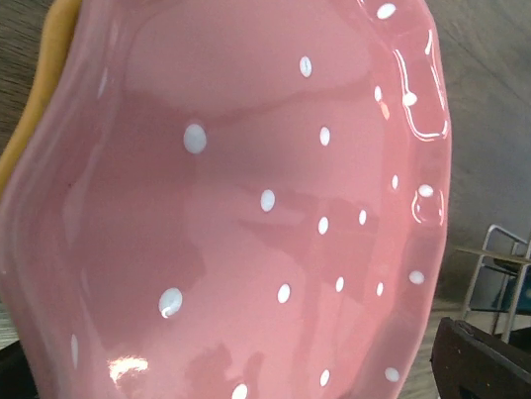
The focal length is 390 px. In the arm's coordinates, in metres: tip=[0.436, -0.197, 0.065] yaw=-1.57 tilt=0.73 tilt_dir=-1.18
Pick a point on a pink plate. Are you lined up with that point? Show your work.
Pink plate: at (221, 225)
Spot straight below the gripper: (173, 292)
Gap right in the picture: about 0.022 m
Gap up in the picture: about 0.019 m
Picture right, in the arm's axes = (cos(yaw), sin(yaw)) = (cos(-1.57), sin(-1.57)) = (0.001, -1.000)
Picture up, in the arm's axes = (-sin(yaw), cos(yaw)) = (1.000, 0.001)
Move = gap right * picture right + gap up * picture up = 0.022 * (0.001, -1.000) + 0.019 * (1.000, 0.001) = (0.019, -0.022) m
Goal = tip + move = (0.436, -0.197) + (0.019, -0.022) = (0.455, -0.219) m
Distance to move = sqrt(0.019^2 + (-0.022)^2) = 0.029 m
Lined up (within 0.02 m)? 0.029 >= 0.02, so no
